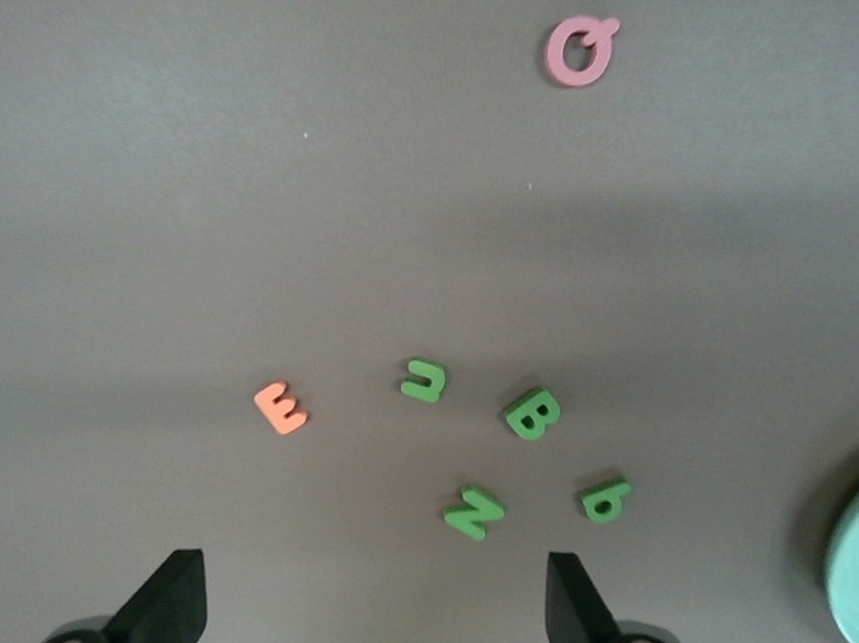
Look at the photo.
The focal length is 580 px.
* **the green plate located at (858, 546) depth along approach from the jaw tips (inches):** 9.1
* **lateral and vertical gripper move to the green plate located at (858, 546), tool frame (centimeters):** right: 32.2, down: 8.5
